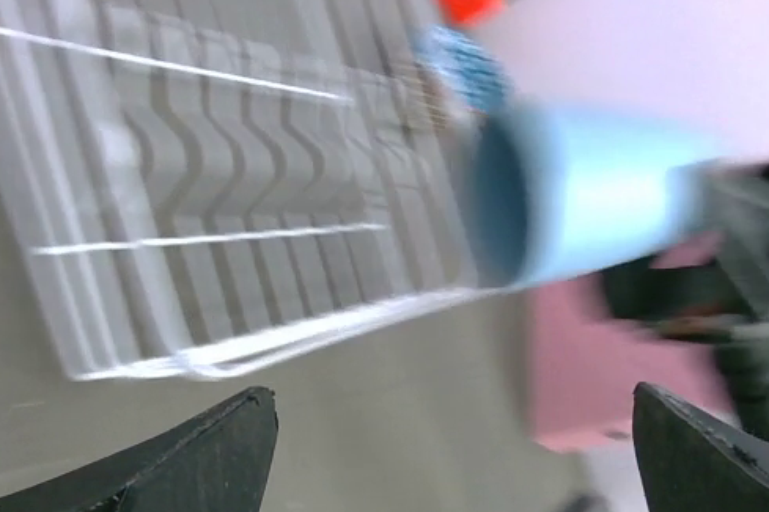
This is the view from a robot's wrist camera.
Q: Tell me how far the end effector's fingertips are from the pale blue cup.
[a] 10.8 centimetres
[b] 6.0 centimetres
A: [a] 10.8 centimetres
